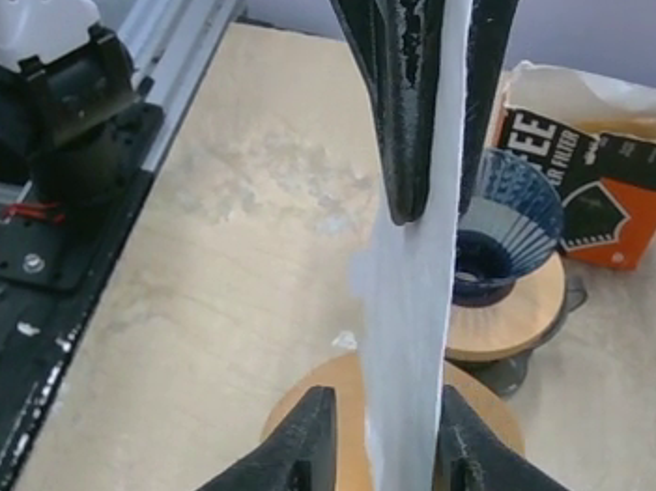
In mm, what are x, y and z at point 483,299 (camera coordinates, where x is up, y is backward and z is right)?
(-32, -424, 91)

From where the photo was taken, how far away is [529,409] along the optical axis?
49.4 cm

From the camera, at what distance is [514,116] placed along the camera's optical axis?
497 millimetres

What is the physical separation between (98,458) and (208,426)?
71mm

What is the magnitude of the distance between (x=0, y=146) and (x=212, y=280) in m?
0.181

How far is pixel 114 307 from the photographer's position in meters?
0.540

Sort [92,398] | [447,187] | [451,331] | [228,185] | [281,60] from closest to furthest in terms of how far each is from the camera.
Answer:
1. [447,187]
2. [451,331]
3. [92,398]
4. [228,185]
5. [281,60]

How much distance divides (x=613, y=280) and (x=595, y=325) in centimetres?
4.9

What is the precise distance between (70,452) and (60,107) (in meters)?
0.219

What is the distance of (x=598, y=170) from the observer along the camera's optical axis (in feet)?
1.662

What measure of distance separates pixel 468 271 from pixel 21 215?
0.338 meters

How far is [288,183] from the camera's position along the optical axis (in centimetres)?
62.1

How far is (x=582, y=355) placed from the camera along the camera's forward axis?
0.522 m

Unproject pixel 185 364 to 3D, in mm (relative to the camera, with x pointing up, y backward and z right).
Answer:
(-83, -511, -98)

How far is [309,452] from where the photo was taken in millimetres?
105

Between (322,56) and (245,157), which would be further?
(322,56)

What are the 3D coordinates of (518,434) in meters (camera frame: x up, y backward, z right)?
(-0.078, -0.292, 0.078)

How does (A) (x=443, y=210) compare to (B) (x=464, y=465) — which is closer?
(B) (x=464, y=465)

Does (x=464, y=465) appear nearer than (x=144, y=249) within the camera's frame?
Yes

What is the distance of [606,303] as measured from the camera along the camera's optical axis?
553 mm

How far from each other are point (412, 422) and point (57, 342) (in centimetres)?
42.7

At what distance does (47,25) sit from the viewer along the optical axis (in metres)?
0.461

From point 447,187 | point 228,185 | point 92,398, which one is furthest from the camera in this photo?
point 228,185
